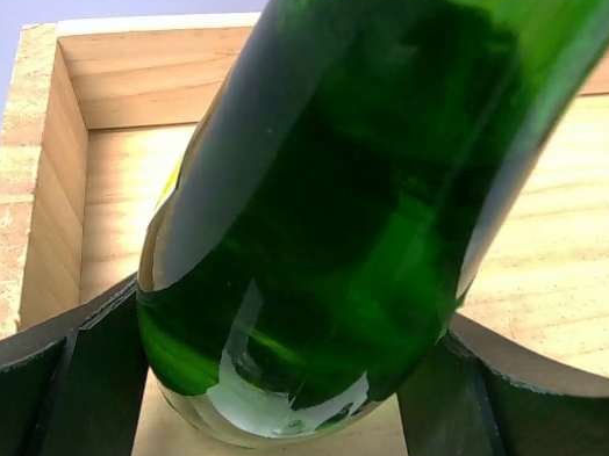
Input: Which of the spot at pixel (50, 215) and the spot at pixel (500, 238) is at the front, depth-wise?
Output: The spot at pixel (50, 215).
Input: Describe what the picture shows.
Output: A shiny green bottle is tilted between dark gripper fingers, with a light wooden tray or box behind it.
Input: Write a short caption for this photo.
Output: Green bottle above a wooden tray
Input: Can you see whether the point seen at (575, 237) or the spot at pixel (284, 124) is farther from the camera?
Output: The point seen at (575, 237).
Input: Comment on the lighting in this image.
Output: The scene is brightly lit, with pale reflections on the shiny green surface.
